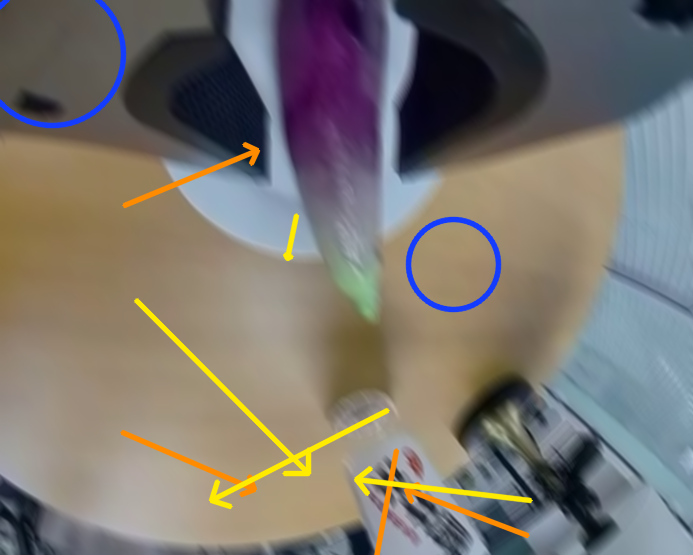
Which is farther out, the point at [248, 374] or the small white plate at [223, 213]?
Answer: The point at [248, 374].
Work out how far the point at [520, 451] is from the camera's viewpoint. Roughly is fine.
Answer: 24 cm.
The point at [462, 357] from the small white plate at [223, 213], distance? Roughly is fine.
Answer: 24 cm.
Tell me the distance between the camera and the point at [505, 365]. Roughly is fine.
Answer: 27 cm.
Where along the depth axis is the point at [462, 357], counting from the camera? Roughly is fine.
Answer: 23 cm.
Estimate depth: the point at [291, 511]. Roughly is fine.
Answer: 26 cm.
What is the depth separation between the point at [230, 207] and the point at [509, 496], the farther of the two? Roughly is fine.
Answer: 175 cm.
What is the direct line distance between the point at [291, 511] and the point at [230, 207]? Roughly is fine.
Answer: 39 cm.
